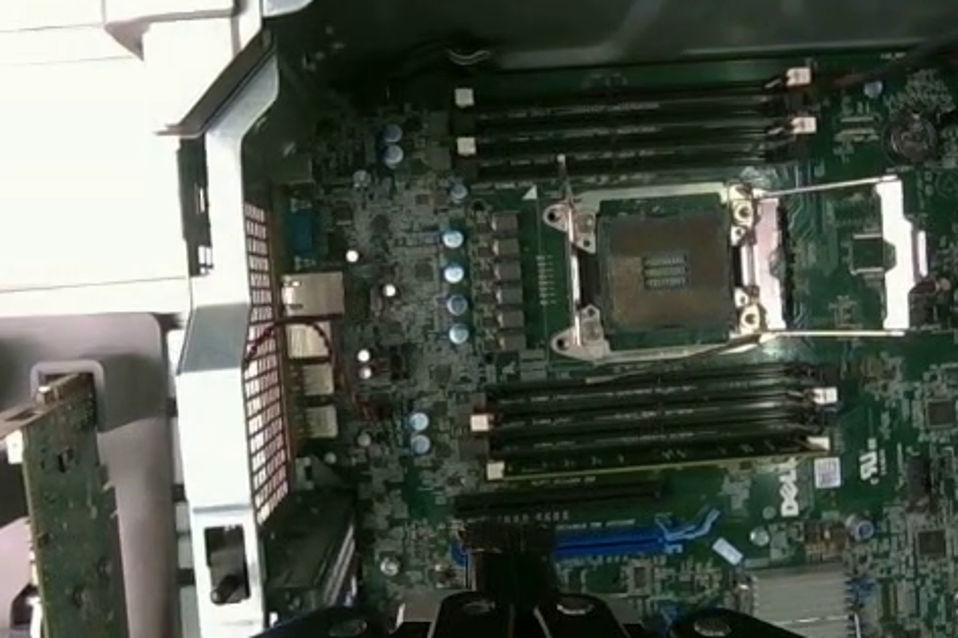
- Suppose the lens faces south horizontally: is the motherboard at <651, 314> more to the west or east of the image centre?
= west
- A card covers exactly one half of the image, left or right. Which half must it be if the processor chip at <667, 266> is showing?
= left
